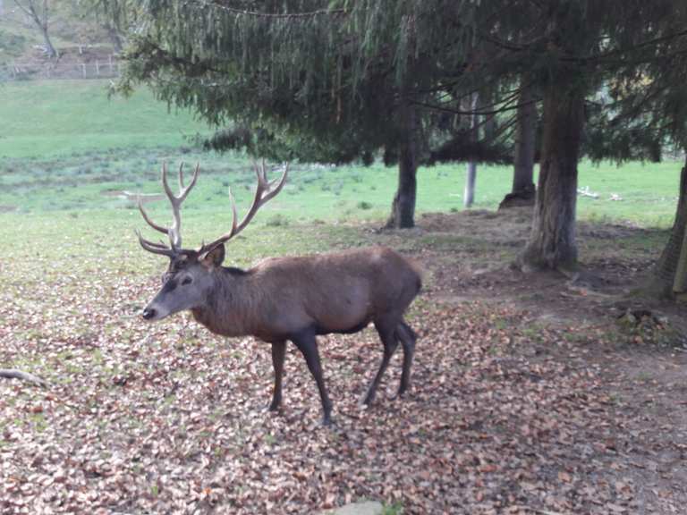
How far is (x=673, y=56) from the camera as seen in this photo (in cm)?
739

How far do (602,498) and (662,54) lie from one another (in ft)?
15.6

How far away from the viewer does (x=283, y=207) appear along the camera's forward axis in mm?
23688

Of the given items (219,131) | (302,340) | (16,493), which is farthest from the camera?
(219,131)

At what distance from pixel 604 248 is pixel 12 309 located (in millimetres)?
9289

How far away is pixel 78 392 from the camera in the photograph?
6.30m

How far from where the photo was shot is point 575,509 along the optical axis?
16.1ft

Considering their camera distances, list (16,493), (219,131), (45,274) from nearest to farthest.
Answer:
(16,493) < (45,274) < (219,131)

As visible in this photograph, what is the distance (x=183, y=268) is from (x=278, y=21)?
3547 millimetres

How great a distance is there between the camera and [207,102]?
8977 mm

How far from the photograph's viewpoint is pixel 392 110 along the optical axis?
374 inches

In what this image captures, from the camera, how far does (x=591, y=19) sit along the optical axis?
23.3ft

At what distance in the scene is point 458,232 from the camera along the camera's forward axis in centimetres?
1448

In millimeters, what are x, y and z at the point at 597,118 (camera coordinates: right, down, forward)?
(3944, -2163, 11328)

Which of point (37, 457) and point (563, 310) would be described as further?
point (563, 310)

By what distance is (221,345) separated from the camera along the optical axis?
7.62 meters

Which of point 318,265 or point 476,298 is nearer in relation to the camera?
point 318,265

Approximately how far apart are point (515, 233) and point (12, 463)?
1031 cm

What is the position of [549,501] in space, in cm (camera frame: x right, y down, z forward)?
(141, 167, 498)

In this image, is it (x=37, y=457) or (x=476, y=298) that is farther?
(x=476, y=298)

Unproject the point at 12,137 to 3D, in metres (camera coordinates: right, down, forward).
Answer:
(-19.81, -7.21, 43.66)

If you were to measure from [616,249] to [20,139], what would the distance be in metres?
38.9

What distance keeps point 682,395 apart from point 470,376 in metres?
1.89
